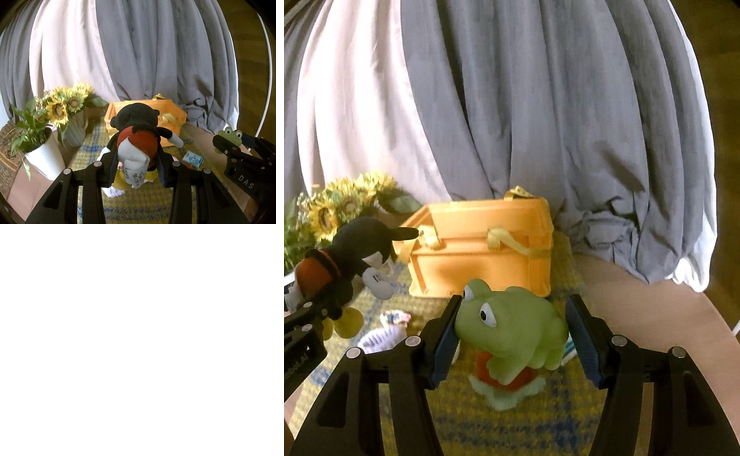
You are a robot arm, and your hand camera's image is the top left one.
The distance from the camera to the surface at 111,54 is 42 centimeters.
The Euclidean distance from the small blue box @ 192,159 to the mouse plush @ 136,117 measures 29 centimeters.
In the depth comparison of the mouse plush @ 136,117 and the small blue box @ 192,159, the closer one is the mouse plush.
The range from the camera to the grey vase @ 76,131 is 38 centimeters.
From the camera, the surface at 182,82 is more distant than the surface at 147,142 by 42 centimeters.
